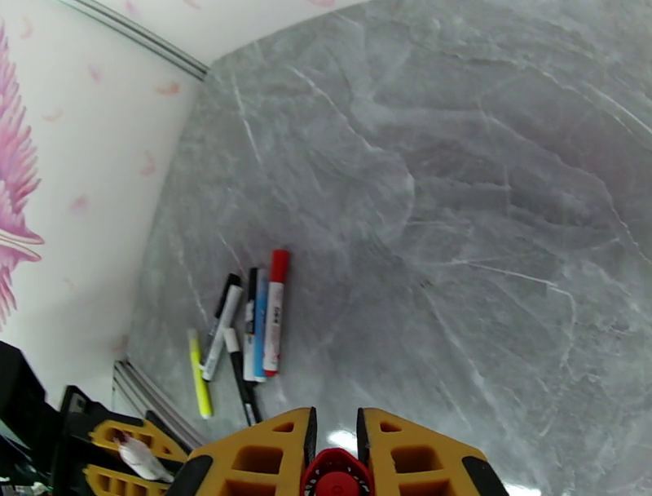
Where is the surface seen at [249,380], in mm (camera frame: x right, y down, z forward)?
(-99, 153, 377)

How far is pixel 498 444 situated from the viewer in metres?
0.23

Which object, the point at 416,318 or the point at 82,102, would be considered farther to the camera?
the point at 82,102

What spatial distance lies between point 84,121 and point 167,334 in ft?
1.57

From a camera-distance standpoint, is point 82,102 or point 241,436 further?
point 82,102

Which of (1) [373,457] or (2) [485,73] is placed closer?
(1) [373,457]

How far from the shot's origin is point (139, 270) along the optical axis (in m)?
0.69

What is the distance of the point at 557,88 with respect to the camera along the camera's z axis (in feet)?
0.84

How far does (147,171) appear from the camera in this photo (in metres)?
0.68

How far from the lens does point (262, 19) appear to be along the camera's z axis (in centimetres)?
53.3

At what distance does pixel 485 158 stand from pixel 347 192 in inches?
6.03

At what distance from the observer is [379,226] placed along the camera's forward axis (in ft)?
1.13

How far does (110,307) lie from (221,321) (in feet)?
1.34

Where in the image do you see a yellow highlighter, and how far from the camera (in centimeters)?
(199, 370), 43.5 centimeters

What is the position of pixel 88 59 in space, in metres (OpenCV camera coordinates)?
(-0.532, -0.410, 0.493)

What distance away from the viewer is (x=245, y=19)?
1.764ft

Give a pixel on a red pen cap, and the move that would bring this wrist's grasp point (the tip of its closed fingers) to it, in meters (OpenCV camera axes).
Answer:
(335,480), offset (-0.002, 0.005, -0.023)

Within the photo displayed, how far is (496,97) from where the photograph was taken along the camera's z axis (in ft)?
0.97

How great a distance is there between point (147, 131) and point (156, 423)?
609 mm
